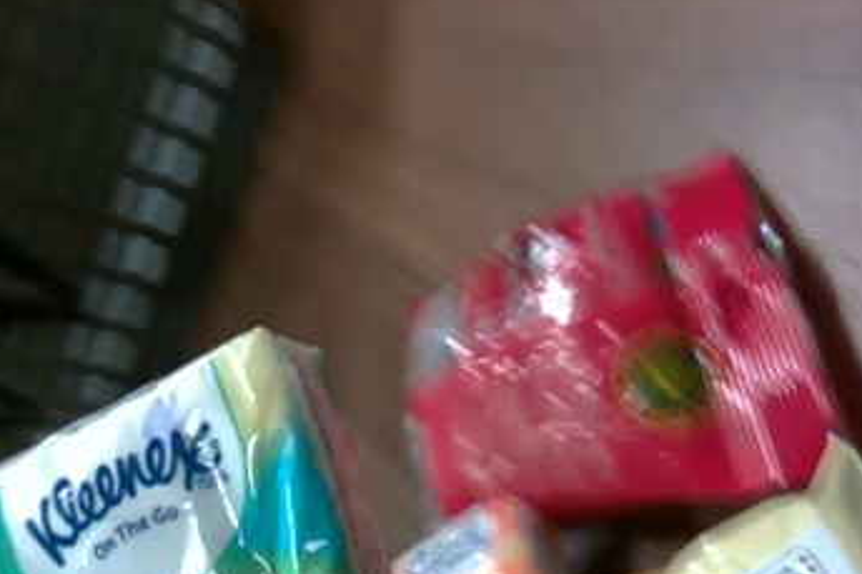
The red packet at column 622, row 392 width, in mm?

The estimated width of the red packet at column 622, row 392 is 93 mm.

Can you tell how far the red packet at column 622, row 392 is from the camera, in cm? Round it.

The estimated depth of the red packet at column 622, row 392 from the camera is 23 cm.

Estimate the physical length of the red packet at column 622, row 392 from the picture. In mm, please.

The estimated length of the red packet at column 622, row 392 is 133 mm.

